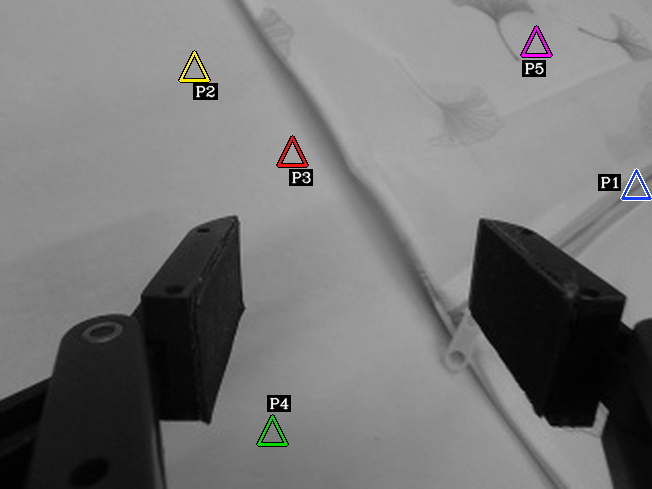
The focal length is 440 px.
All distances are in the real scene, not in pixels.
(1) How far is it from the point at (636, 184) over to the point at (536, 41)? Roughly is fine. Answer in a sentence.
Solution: The distance separating the point at (636, 184) and the point at (536, 41) is roughly 10 cm.
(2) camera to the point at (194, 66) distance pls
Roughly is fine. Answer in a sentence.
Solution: The point at (194, 66) sits 18 cm from the camera.
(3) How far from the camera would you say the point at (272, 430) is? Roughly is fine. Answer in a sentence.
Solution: The point at (272, 430) sits 14 cm from the camera.
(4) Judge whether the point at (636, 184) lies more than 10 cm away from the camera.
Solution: yep
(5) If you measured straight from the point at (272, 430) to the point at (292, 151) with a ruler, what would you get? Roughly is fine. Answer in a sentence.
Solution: The direct distance between the point at (272, 430) and the point at (292, 151) works out to 11 cm.
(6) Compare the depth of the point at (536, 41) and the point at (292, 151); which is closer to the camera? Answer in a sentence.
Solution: Checking the point at (536, 41) against the point at (292, 151), the one with less depth is the point at (292, 151).
